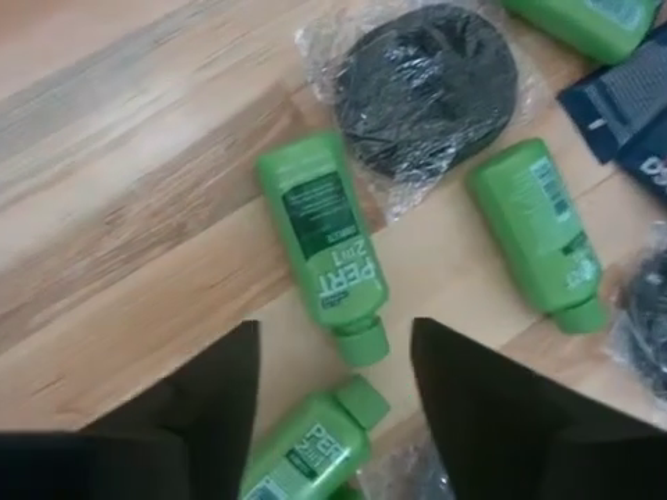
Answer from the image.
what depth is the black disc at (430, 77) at Looks like 0.216 m.
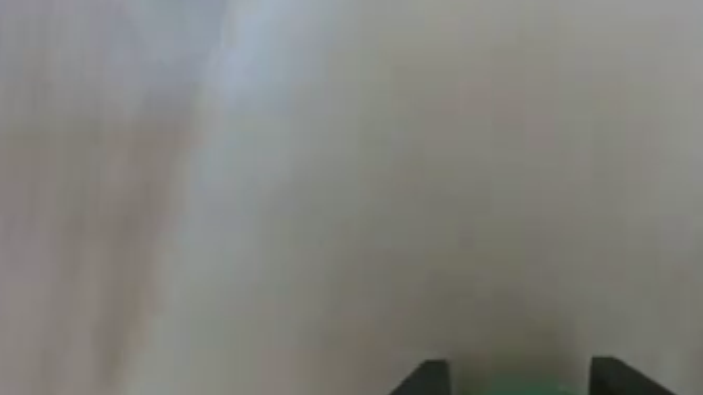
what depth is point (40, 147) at Looks like 0.111 m.
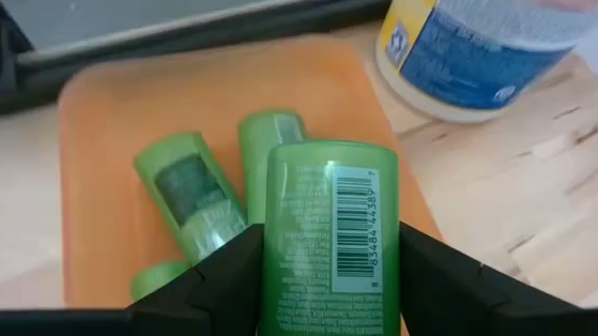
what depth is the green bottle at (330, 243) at Looks like 0.081 m.
